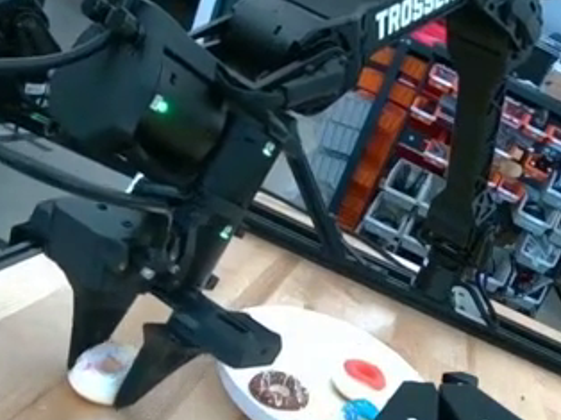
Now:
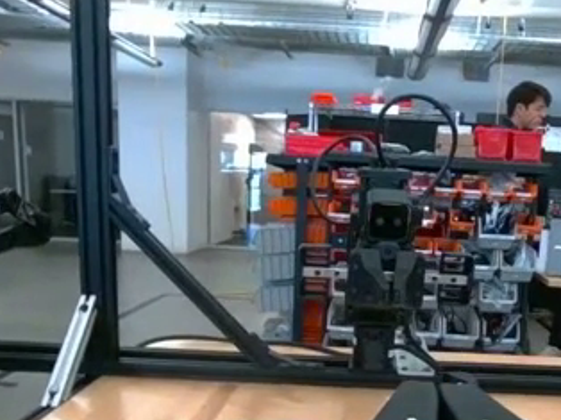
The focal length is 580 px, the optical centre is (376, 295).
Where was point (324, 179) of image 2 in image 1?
[419, 69]
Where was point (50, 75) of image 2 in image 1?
out of view
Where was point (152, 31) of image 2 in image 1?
out of view
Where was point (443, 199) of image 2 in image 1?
[529, 138]
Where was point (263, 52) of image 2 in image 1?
out of view
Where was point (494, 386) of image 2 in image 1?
[537, 358]
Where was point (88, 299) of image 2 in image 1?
hidden
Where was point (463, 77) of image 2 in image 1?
out of view
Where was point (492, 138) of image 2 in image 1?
out of view
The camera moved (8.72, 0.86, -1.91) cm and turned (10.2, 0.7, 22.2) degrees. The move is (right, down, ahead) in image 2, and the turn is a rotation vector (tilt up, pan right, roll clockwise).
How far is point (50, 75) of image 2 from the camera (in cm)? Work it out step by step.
Match in image 1: out of view, so can't triangulate
Depth ≈ 479.4 cm
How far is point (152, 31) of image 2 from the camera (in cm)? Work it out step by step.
Match in image 1: out of view, so can't triangulate
Depth ≈ 481.1 cm
